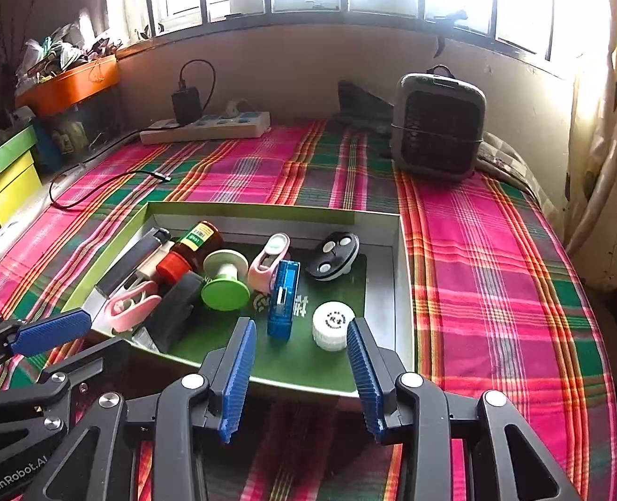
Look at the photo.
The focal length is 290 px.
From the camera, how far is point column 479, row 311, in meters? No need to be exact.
Looks like 0.20 meters.
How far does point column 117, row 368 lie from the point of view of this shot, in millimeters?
Somewhere near 116 millimeters.
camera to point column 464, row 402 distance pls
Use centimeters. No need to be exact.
I'd estimate 7 centimeters.
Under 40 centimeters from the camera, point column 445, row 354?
yes
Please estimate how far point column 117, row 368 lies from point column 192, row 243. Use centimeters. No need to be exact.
I'd say 12 centimeters.
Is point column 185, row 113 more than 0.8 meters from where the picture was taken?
no
